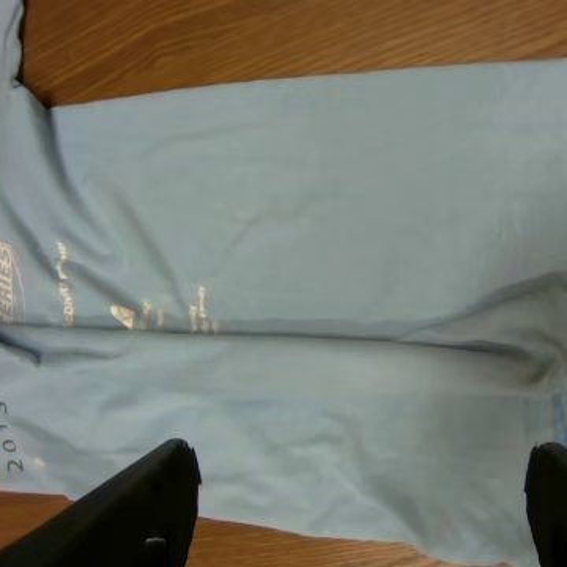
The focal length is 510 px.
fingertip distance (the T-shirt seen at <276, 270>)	0.252 meters
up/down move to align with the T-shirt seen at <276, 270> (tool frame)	down: 0.062 meters
